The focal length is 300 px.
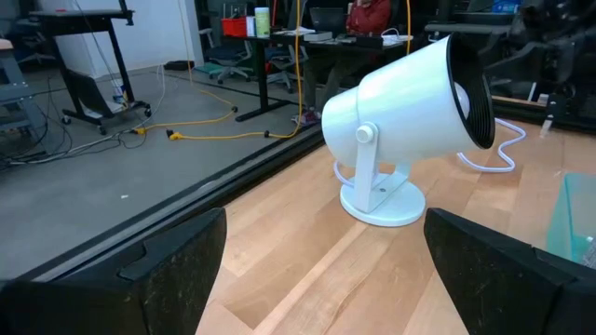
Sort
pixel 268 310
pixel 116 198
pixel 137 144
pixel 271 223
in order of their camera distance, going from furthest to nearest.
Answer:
pixel 137 144, pixel 116 198, pixel 271 223, pixel 268 310

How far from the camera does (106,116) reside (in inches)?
92.18

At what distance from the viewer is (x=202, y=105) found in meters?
2.853

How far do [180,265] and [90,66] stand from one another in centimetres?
335.2

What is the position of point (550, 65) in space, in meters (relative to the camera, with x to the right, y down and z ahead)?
(0.376, -0.158, 0.448)

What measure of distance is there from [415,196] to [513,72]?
11.43 inches

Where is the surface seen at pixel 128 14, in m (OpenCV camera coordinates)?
(-1.237, -1.120, 2.138)

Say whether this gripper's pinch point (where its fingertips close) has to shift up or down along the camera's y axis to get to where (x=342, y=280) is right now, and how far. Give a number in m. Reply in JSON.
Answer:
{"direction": "down", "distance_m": 0.088}

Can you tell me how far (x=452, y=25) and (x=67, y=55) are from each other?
3.088m

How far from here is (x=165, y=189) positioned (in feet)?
5.550

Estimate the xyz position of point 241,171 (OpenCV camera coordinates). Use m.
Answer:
(-0.087, 0.002, 0.444)

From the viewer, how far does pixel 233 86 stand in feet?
11.153

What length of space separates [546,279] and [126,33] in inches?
153.14

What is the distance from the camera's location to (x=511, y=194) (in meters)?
0.406

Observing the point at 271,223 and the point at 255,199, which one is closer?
the point at 271,223

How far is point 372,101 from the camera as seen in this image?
297 millimetres

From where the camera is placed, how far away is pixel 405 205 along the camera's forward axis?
37.2cm

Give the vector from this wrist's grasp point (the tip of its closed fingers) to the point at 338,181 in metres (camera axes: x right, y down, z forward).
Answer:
(0.045, -0.002, 0.330)

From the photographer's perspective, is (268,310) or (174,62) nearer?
(268,310)

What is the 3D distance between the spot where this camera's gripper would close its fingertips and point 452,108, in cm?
19.0

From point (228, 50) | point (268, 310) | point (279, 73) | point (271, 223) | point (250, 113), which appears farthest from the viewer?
point (228, 50)

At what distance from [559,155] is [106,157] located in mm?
2323

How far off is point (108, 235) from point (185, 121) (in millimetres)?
2350

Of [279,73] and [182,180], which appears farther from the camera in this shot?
[279,73]

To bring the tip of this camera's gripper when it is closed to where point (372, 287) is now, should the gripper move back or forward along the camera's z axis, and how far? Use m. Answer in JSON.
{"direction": "forward", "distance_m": 0.174}

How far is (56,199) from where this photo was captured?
1.629 meters

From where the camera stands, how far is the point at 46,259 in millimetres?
1268
